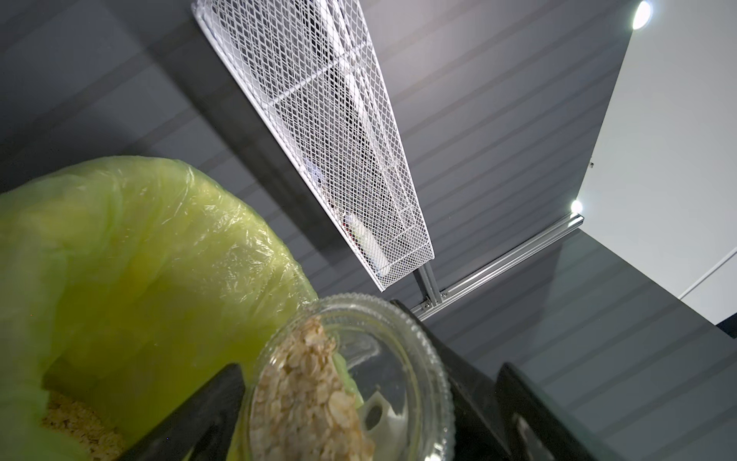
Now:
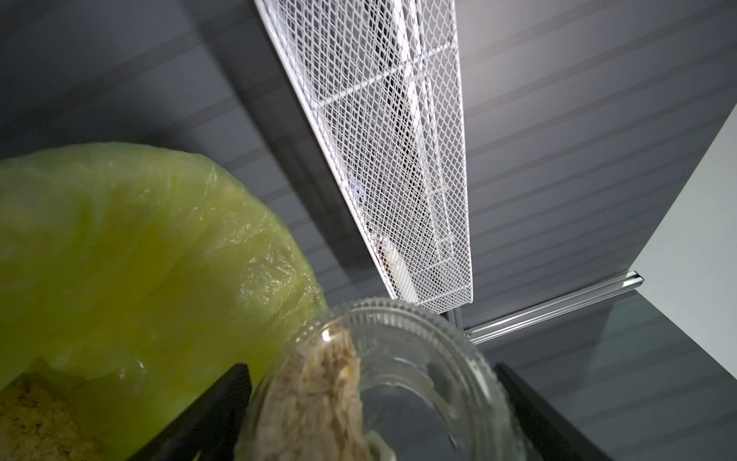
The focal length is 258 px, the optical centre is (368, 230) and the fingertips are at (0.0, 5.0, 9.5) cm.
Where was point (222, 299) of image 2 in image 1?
[213, 282]
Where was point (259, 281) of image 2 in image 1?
[243, 264]
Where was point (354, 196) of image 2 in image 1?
[313, 178]
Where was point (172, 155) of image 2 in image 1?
[157, 160]
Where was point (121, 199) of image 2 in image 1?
[129, 197]
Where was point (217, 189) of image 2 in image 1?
[196, 186]
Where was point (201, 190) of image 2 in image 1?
[183, 188]
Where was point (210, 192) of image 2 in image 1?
[190, 189]
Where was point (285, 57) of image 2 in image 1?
[234, 70]
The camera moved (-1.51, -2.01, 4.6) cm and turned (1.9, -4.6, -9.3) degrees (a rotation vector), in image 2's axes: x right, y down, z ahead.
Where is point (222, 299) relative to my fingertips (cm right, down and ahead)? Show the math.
In image 1: (213, 282)
Lens distortion: small
Corrected for the turn = (213, 282) rotated by (-1.9, 4.6, 9.3) degrees = (232, 265)
Parallax in y = 265 − 299 = -34 px
Pixels from centre = 265 − 230 = 35 px
Depth = (focal length × move down − pixels from centre × move ahead) / parallax = (258 × (-2.01) − 35 × 4.6) / (-34) = (-518.58 − 161) / (-34) = -679.58 / (-34) = 20.0 cm
Right of the camera ≈ -11.3 cm
Down from the camera ≈ 5.0 cm
From the fingertips = (right, down, depth) − fingertips = (-11.3, 5.0, 20.0) − (0.0, 5.0, 9.5) = (-11.3, 0.0, 10.5) cm
Is that point where the fingertips would close? no
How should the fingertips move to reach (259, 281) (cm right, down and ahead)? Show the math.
In image 1: (243, 264)
Lens distortion: small
Corrected for the turn = (243, 264) rotated by (-1.9, 4.6, 9.3) degrees = (263, 253)
Parallax in y = 253 − 281 = -28 px
Pixels from centre = 253 − 230 = 23 px
Depth = (focal length × move down − pixels from centre × move ahead) / parallax = (258 × (-2.01) − 23 × 4.6) / (-28) = (-518.58 − 105.8) / (-28) = -624.38 / (-28) = 22.3 cm
Right of the camera ≈ -9.4 cm
Down from the camera ≈ 4.2 cm
From the fingertips = (right, down, depth) − fingertips = (-9.4, 4.2, 22.3) − (0.0, 5.0, 9.5) = (-9.4, -0.8, 12.8) cm
Is that point where the fingertips would close? no
